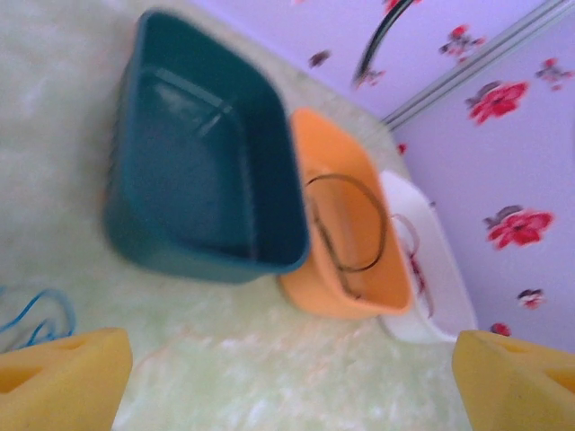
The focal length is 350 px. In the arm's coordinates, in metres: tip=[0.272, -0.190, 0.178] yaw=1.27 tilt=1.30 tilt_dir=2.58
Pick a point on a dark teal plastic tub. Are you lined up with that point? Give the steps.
Dark teal plastic tub: pixel (204, 202)
Where the gripper would land if lowered straight down: (80, 410)
Offset right in the image ≈ 0.042 m
Offset up in the image ≈ 0.176 m
Image right, in the arm's axes = (cos(yaw), sin(yaw)) = (cos(1.27), sin(1.27)) = (0.296, 0.955)
Image up, in the arm's axes = (-sin(yaw), cos(yaw)) = (-0.955, 0.296)
Move = offset right · image right + offset up · image up = 0.042 · (0.296, 0.955) + 0.176 · (-0.955, 0.296) = (-0.156, 0.092) m
Goal = tip + move = (0.272, -0.190) + (-0.156, 0.092) = (0.116, -0.098) m
Distance to move = √((-0.156)² + 0.092²) = 0.181 m
Lined up (within 0.02 m)? 0.181 ≥ 0.02, so no
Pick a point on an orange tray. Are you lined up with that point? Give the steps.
Orange tray: pixel (328, 152)
Where the gripper would land if lowered straight down: (80, 410)
Offset right in the image ≈ 0.188 m
Offset up in the image ≈ 0.339 m
Image right, in the arm's axes = (cos(yaw), sin(yaw)) = (cos(1.27), sin(1.27)) = (0.296, 0.955)
Image up, in the arm's axes = (-sin(yaw), cos(yaw)) = (-0.955, 0.296)
Move = offset right · image right + offset up · image up = 0.188 · (0.296, 0.955) + 0.339 · (-0.955, 0.296) = (-0.268, 0.280) m
Goal = tip + move = (0.272, -0.190) + (-0.268, 0.280) = (0.004, 0.090) m
Distance to move = √((-0.268)² + 0.280²) = 0.388 m
Lined up (within 0.02 m)? 0.388 ≥ 0.02, so no
